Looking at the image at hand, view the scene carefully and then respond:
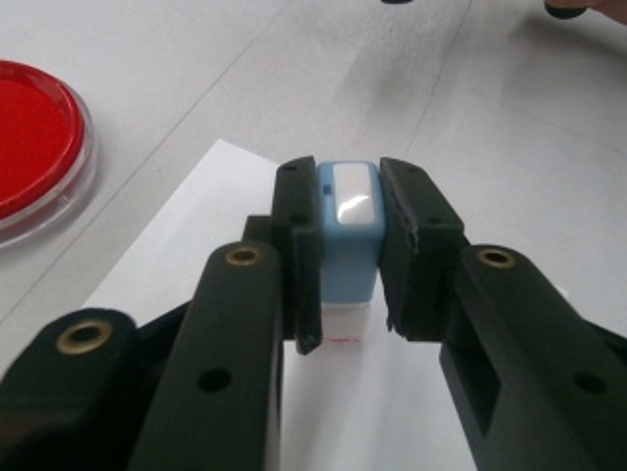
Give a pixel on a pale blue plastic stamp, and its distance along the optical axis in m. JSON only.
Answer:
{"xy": [349, 230], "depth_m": 0.093}

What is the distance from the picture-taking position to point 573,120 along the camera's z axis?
0.215 metres

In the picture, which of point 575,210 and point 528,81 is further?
point 528,81

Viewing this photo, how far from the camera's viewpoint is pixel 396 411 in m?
0.129

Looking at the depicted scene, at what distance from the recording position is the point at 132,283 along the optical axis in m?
0.138

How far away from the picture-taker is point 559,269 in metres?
0.165

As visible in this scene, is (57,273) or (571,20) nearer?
(57,273)

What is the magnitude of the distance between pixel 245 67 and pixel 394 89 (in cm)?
7.2

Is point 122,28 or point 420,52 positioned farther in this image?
point 420,52

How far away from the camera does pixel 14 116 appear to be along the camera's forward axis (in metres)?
0.151

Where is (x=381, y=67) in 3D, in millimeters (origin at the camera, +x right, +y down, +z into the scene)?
(34, -85, 215)

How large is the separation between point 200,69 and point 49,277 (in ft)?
0.370

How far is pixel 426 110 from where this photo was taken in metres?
0.202

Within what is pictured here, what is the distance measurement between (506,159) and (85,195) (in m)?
0.176

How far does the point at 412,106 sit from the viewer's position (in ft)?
0.664

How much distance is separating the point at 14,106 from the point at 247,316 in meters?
0.147

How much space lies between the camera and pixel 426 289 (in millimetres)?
83

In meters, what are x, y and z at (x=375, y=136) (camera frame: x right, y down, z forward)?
(0.027, -0.044, 0.189)
